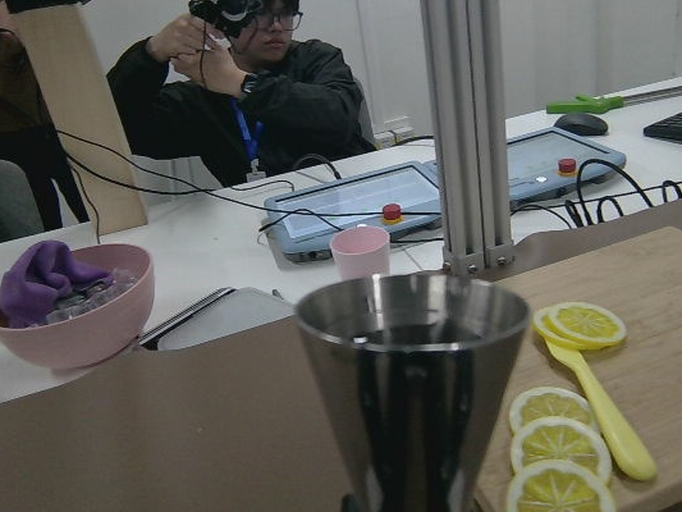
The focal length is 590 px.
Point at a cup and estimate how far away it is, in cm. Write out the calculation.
Location: (358, 248)
Opposite edges: (332, 255), (389, 248)
Size in the image = √((389 - 332)² + (255 - 248)²) = 57 px
Physical size ≈ 7.1 cm
Distance from the camera = focal length · physical size / size in the image = 590 · 7.1 / 57 = 73.5 cm
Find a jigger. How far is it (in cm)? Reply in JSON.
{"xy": [412, 352], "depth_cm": 10.1}
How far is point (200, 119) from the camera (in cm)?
140.2
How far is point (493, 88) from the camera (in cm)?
52.7
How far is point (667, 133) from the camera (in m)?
1.127
